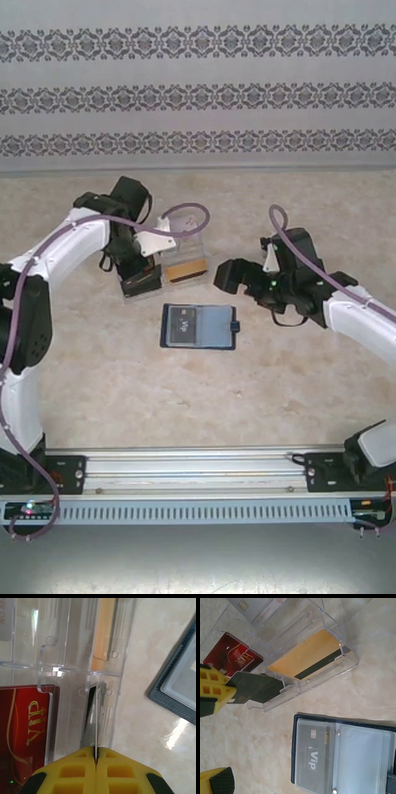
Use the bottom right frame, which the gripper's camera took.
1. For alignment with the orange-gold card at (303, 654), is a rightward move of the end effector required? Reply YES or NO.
NO
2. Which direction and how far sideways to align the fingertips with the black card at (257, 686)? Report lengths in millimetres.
91 mm to the left
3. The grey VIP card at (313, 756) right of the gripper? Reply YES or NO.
NO
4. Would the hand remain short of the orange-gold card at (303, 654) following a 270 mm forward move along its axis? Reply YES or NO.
NO
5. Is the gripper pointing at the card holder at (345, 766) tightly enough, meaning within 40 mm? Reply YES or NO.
NO
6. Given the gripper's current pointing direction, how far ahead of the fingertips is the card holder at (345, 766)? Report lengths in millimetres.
90 mm
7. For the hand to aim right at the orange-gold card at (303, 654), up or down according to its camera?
Up
